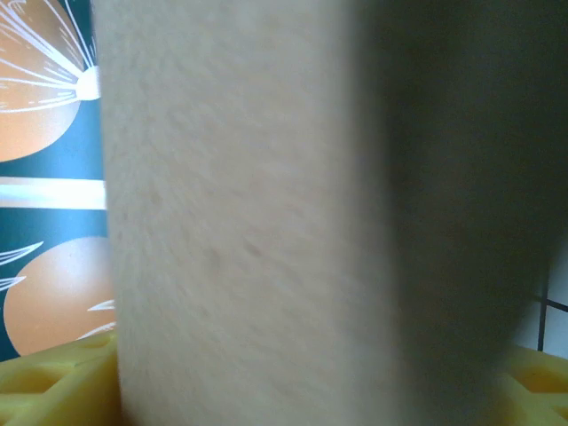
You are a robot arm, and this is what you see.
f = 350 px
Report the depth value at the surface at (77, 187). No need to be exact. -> 51 cm.
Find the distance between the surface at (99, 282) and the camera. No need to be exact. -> 52 cm.
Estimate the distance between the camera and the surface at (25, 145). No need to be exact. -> 49 cm.
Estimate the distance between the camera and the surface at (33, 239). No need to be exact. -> 50 cm.
